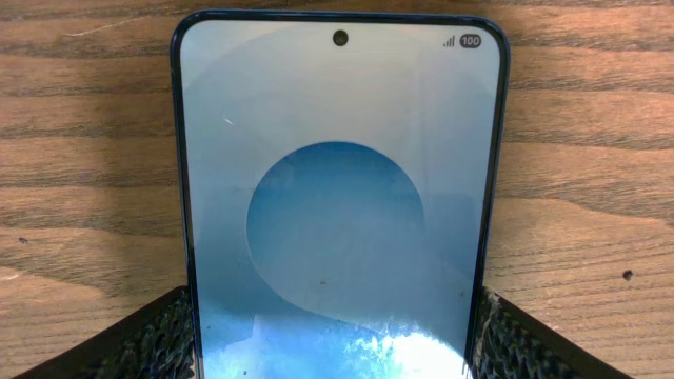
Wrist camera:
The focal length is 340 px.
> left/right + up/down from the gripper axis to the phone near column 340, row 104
1 mm right; 56 mm up
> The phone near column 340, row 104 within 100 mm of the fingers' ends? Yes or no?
yes
